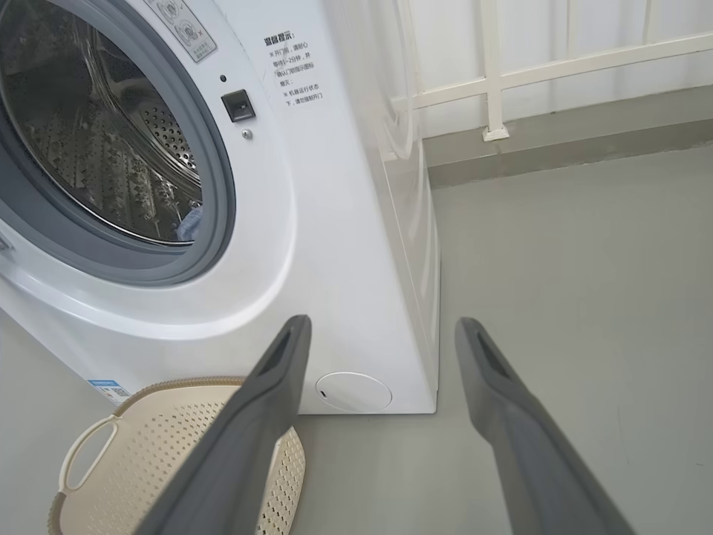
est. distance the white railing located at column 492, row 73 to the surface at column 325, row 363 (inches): 34
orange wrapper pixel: Orange wrapper not found
